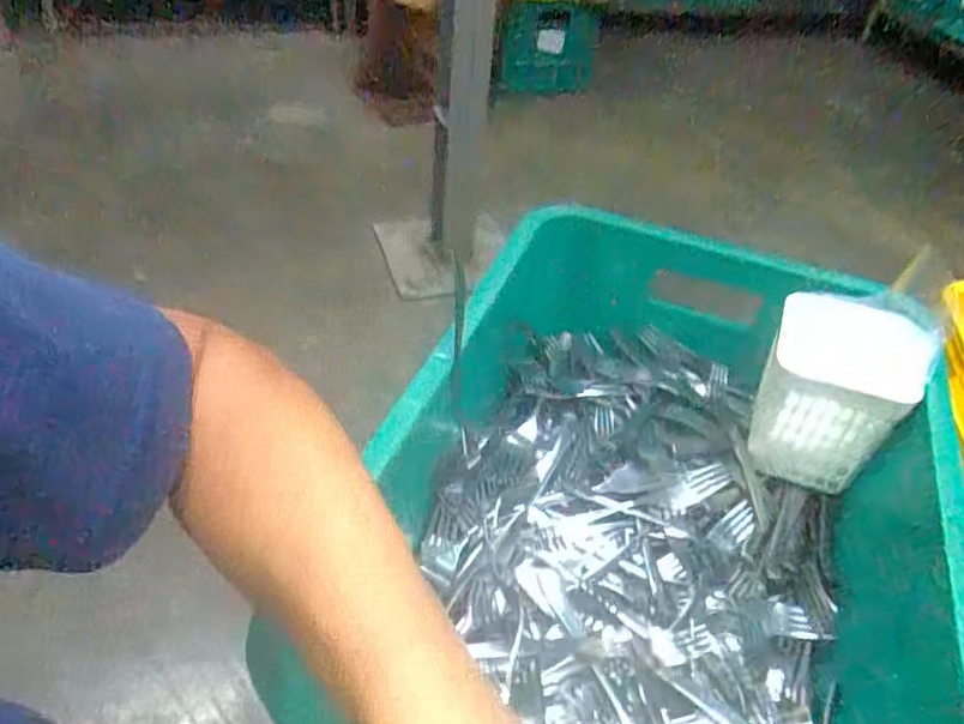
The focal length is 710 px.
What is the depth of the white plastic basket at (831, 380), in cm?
60.3
